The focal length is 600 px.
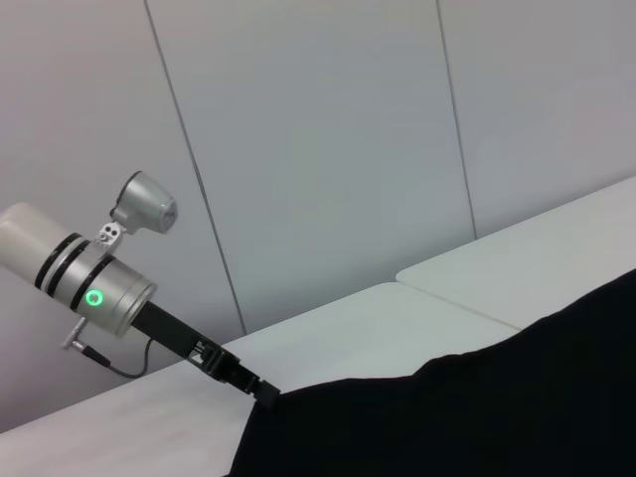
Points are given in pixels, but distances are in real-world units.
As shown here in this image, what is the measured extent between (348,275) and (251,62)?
0.328 meters

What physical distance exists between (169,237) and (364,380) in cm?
34.2

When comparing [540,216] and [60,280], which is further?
[540,216]

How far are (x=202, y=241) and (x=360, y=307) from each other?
0.744ft

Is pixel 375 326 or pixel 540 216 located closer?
pixel 375 326

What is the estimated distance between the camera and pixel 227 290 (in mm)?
828

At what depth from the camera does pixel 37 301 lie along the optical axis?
743mm

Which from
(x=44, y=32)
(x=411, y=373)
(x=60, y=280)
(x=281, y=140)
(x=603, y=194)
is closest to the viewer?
(x=60, y=280)

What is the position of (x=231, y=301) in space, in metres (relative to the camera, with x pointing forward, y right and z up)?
(0.833, -0.129, -0.085)

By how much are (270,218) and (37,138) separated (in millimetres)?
299

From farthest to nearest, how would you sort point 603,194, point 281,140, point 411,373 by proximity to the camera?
1. point 603,194
2. point 281,140
3. point 411,373

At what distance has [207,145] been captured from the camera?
2.539ft

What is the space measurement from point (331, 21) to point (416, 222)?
31.0 cm

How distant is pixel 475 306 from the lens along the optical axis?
0.690 meters

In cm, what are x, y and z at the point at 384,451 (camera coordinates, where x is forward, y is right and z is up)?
(46.7, 4.6, -16.3)

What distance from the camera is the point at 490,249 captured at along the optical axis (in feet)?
2.805

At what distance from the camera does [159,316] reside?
49.0 centimetres

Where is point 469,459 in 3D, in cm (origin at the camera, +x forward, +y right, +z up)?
(43.5, 10.4, -15.7)

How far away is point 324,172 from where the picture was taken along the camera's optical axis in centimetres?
83.5

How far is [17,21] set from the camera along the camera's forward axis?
2.204 ft

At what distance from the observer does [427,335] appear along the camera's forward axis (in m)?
0.651

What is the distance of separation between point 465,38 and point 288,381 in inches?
21.48
